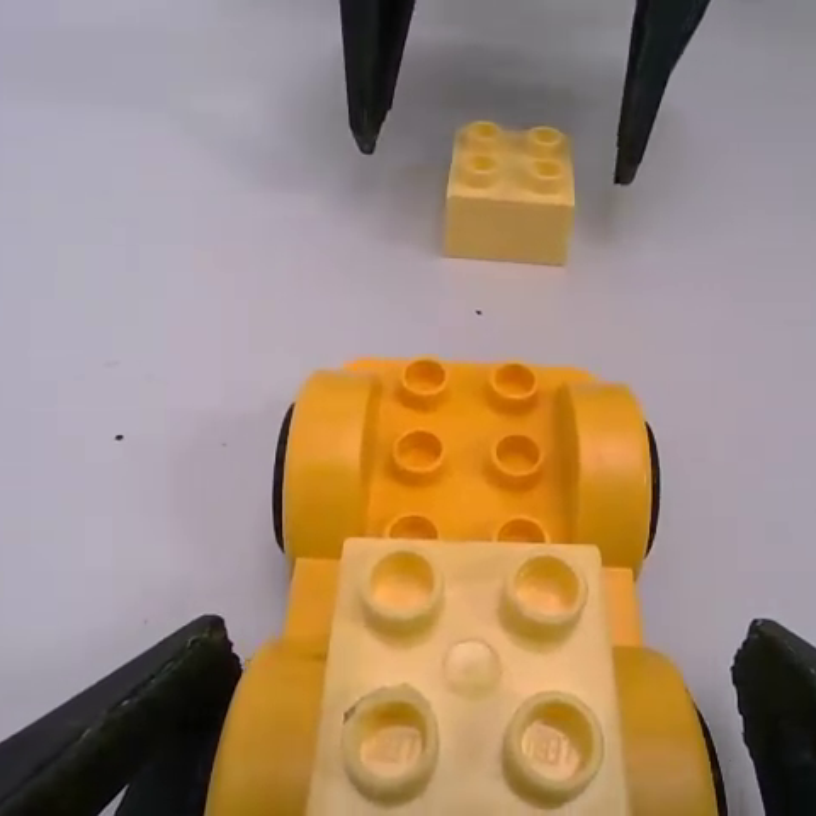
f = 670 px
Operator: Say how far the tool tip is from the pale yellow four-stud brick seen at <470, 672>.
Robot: 24 mm
